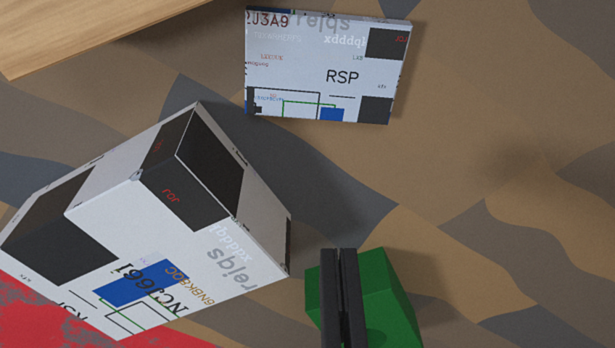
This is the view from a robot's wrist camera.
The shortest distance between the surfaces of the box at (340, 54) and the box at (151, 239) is 16 mm.
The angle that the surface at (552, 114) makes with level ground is 0°.
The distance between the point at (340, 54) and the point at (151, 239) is 106 mm.
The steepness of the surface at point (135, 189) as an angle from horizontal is 0°.
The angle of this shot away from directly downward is 38°.
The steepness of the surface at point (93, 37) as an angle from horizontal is 0°.
